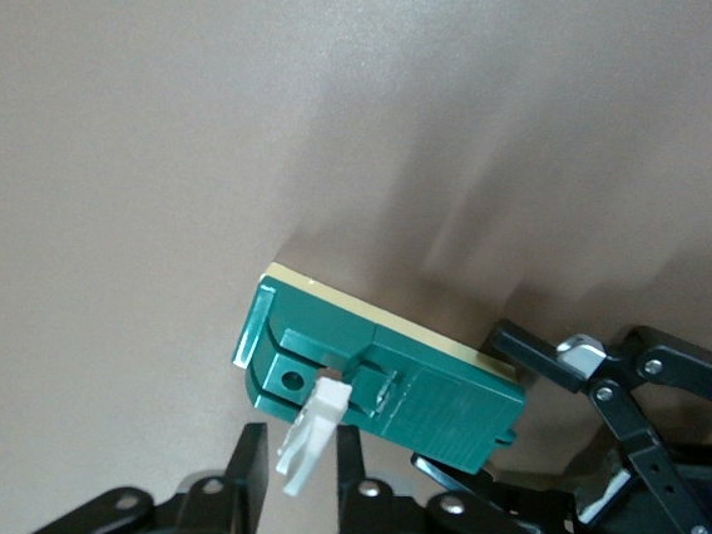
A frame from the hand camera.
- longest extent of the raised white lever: 3.7cm
